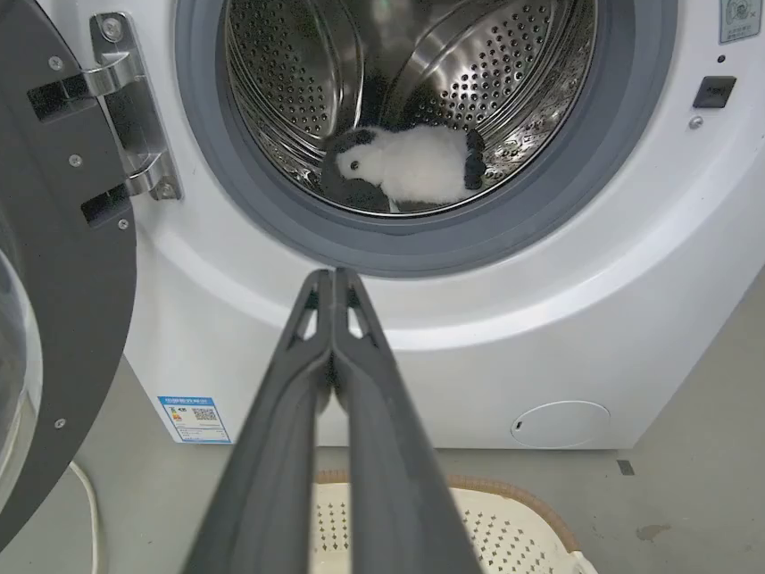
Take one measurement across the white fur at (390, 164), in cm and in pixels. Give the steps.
Real span ≈ 16.1 cm
Edges: (338, 164), (464, 164)
Span in the image = 464 - 338 = 126 px
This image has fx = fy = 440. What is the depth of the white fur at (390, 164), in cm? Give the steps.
Distance = focal length · real span / span in the image = 440 · 16.1 / 126 = 56.2 cm
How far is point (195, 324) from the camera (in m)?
0.441
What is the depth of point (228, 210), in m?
0.379
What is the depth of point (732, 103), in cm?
29.3
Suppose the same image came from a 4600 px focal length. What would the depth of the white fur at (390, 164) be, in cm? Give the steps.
Distance = focal length · real span / span in the image = 4600 · 16.1 / 126 = 587.8 cm
